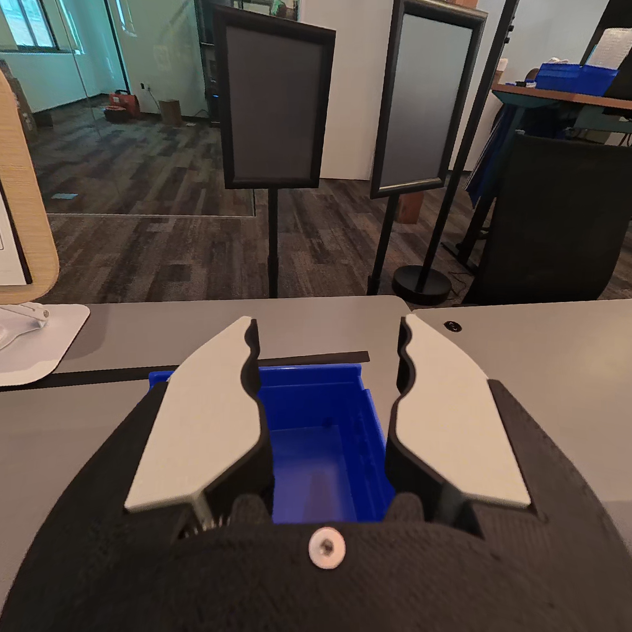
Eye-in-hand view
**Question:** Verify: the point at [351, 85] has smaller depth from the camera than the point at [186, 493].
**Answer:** No

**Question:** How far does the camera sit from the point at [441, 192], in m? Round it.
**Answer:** The point at [441, 192] sits about 3.83 m away.

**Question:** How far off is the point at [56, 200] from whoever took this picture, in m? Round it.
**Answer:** Approximately 2.73 m.

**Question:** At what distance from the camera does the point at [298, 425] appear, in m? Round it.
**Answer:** Roughly 0.37 m from the viewpoint.

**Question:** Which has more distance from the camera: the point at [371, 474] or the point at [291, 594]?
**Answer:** My answer is the point at [371, 474].

